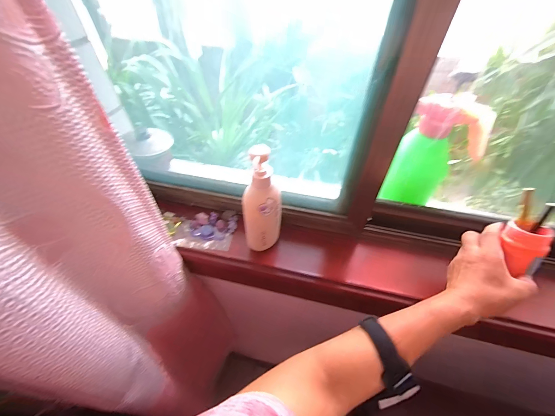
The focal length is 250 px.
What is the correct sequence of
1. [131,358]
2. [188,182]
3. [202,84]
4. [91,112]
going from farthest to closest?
[202,84] → [188,182] → [131,358] → [91,112]

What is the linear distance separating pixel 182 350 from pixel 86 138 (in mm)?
838

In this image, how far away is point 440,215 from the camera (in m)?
0.43

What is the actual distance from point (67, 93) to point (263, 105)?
771 mm

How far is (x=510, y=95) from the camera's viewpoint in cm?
49.6

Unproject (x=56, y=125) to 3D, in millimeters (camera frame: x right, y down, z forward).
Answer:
(-179, -67, 200)

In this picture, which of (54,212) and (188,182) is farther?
(188,182)

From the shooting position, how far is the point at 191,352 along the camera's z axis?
0.88 meters

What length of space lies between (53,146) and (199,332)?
87.5 centimetres

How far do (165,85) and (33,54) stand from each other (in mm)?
705

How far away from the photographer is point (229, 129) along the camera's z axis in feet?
2.98

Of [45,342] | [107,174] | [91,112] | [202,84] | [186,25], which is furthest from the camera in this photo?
[186,25]

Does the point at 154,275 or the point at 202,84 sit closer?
the point at 154,275

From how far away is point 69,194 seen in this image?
0.24m

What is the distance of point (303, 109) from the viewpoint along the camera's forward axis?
3.020ft

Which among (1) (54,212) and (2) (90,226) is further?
(2) (90,226)

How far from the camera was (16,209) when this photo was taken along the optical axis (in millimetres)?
219

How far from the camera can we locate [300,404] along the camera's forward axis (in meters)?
0.25

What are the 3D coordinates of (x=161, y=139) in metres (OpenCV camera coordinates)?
(-0.301, -0.178, 0.640)

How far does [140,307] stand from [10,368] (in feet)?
0.80

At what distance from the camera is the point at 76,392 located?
0.754ft

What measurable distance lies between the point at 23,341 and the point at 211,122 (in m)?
0.84

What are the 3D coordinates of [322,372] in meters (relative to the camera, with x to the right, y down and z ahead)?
(0.049, 0.178, 0.266)
